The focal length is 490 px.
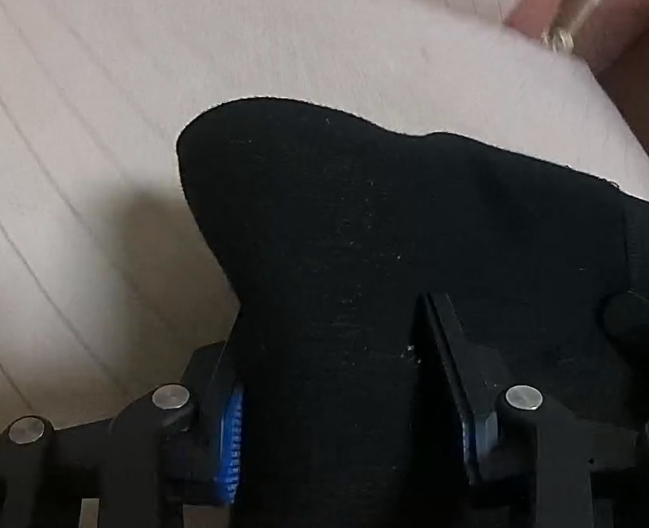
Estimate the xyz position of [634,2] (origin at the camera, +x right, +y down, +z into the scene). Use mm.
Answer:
(486, -389, 571)

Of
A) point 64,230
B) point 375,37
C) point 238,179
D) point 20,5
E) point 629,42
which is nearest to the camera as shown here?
point 238,179

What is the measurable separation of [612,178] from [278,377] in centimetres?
47.1

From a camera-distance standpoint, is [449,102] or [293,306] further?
[449,102]

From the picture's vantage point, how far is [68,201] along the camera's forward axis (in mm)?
201

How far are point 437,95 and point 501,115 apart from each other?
2.83 inches

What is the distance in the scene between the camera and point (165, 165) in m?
0.236

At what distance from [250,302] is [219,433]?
0.109 ft

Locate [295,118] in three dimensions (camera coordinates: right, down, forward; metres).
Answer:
(-0.008, -0.041, 0.135)

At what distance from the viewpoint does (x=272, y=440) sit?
90mm

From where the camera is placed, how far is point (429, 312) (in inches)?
4.40

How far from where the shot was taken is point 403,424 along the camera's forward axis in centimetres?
9.6

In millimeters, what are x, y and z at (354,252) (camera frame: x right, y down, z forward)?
(7, -3, 118)

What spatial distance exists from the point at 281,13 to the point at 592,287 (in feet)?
1.076

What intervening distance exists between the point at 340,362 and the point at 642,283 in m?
0.141

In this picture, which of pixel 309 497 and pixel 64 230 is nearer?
pixel 309 497

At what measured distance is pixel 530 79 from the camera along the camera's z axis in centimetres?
50.1

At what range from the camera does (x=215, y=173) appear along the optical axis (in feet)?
0.404

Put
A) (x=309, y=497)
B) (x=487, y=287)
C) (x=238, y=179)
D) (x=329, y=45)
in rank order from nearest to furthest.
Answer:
(x=309, y=497) < (x=238, y=179) < (x=487, y=287) < (x=329, y=45)

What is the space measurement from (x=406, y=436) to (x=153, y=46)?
0.285 m

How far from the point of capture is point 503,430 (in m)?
0.079

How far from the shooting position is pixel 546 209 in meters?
0.162
